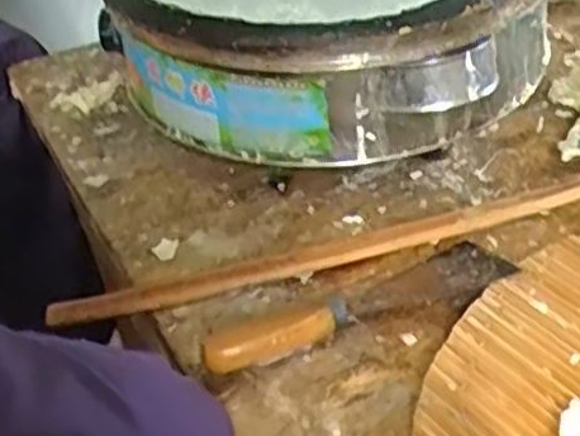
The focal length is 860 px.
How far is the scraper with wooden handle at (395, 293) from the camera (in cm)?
53.5
